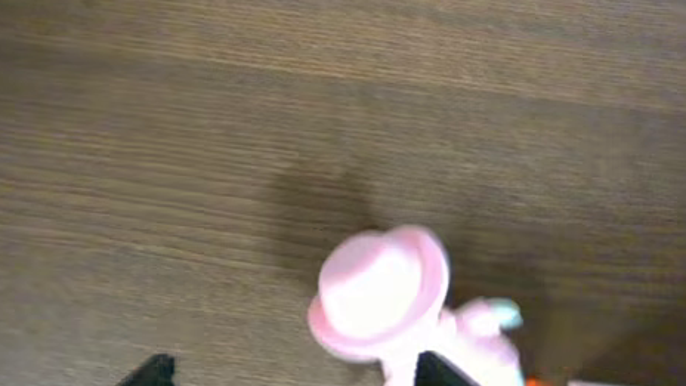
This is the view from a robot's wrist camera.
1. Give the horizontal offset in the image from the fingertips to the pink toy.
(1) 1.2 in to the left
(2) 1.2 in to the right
(2)
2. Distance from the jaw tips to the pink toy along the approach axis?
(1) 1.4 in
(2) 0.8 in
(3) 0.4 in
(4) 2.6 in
(4)
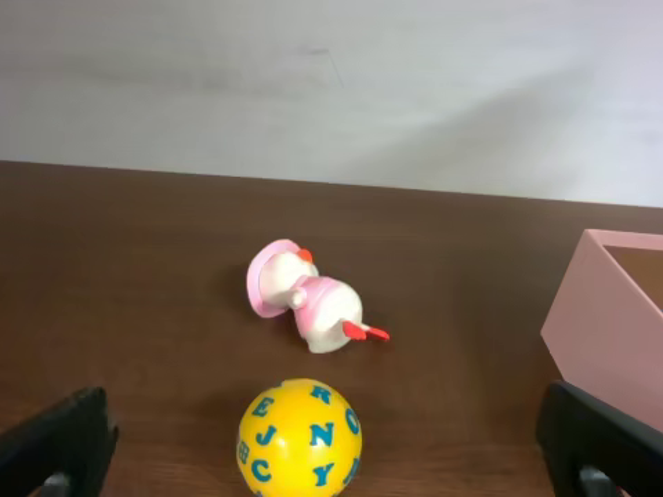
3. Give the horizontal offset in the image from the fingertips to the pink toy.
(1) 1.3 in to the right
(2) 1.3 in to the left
(2)
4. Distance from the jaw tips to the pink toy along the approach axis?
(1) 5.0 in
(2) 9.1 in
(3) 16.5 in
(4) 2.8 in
(2)
